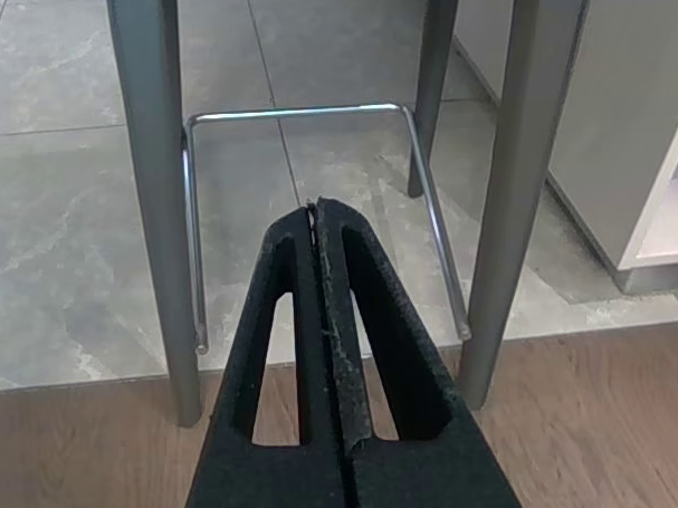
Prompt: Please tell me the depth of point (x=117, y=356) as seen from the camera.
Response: 95.6 cm.

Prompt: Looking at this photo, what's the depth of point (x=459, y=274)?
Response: Approximately 112.0 cm.

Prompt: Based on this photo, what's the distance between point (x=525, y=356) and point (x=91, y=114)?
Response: Around 93.9 cm.

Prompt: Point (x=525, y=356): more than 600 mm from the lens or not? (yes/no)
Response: Yes

